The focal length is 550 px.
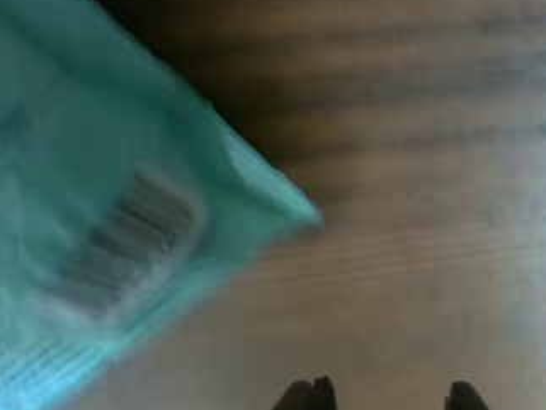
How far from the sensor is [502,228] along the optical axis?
0.11m

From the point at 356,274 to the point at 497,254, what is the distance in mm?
31

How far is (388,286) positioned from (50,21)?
0.263ft

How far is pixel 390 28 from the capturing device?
0.292 feet

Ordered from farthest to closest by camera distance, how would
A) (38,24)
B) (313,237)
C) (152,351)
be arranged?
(152,351), (313,237), (38,24)

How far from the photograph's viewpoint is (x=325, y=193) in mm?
108

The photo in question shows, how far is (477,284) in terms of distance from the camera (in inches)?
4.64

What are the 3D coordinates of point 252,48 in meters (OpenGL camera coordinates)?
(-0.003, 0.026, -0.094)

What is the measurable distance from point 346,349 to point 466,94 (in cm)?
6.9

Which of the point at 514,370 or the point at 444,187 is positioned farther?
the point at 514,370

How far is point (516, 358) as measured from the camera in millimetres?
130

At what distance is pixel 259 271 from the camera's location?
4.75 inches

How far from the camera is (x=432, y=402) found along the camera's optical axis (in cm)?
14.2

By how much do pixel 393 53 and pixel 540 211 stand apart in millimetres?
46

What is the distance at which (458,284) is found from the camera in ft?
0.39

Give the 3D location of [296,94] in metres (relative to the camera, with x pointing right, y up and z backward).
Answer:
(0.005, 0.019, -0.097)

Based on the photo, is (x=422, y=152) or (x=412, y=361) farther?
(x=412, y=361)

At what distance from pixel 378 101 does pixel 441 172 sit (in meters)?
0.02

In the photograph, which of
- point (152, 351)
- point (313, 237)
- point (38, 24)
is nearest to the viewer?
point (38, 24)

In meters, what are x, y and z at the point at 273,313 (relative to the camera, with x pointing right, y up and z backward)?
(0.001, -0.025, -0.128)

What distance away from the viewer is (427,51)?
90mm

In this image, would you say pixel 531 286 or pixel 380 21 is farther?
pixel 531 286
